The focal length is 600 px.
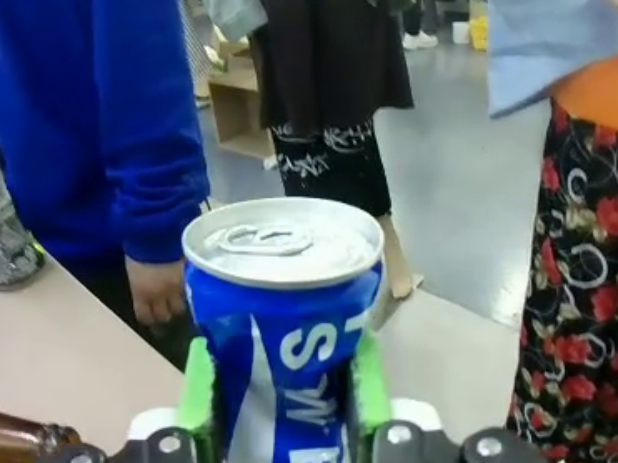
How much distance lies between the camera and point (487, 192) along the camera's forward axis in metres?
2.331

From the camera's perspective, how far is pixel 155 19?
0.549 metres

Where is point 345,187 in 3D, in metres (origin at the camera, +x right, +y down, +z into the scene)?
(0.101, -0.121, 1.641)

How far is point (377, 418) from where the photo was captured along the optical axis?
0.112m

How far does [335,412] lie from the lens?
5.17 inches

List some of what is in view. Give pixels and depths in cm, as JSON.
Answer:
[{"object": "blue can", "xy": [282, 363], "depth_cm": 12.6}]

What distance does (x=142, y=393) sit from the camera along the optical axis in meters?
0.323

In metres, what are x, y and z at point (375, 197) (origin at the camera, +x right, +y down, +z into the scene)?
(0.190, -0.096, 1.691)

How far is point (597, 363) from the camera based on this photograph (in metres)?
0.729

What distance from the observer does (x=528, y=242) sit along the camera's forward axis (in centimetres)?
199.6

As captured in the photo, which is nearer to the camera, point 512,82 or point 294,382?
point 294,382

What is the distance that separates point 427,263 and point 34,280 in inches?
64.67

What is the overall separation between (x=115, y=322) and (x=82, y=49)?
0.350m

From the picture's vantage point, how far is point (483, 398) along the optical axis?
1432 mm

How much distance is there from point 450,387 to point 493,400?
0.391ft

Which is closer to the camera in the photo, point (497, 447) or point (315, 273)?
point (497, 447)

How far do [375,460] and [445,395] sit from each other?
1453 mm

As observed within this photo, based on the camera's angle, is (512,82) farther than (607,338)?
No
